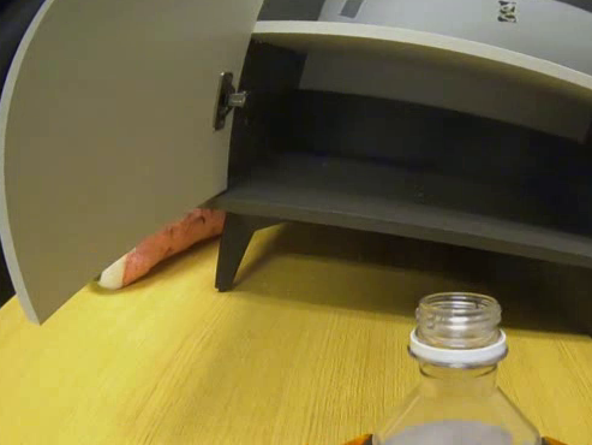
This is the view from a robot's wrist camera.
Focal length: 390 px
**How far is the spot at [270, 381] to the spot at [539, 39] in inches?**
Around 25.5 in.

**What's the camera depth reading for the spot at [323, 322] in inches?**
Maybe 14.1 in.

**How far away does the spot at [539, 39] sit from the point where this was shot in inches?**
Somewhere near 18.4 in.

